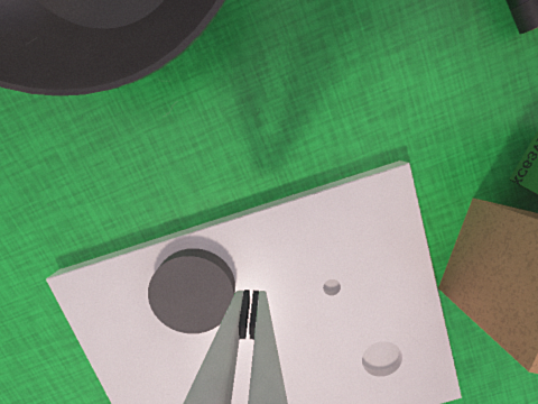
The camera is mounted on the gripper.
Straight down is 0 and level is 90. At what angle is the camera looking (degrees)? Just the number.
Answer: 13
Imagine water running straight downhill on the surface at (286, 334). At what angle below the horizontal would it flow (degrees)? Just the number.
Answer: 0
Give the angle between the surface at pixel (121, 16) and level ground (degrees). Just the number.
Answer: 0
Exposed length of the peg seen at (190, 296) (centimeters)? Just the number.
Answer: 1.0
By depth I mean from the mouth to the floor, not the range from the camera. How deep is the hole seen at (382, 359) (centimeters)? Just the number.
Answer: 0.5
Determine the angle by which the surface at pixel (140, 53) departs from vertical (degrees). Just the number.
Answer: 44
